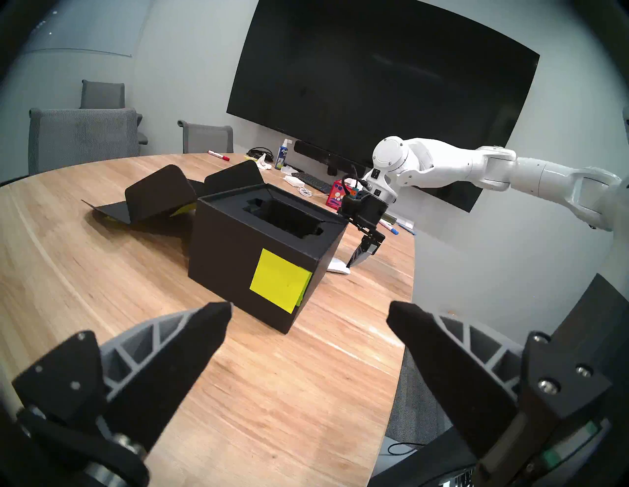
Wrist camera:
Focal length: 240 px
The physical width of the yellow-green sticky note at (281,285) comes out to 3.2 inches.
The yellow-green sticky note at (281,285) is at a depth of 13.8 inches.
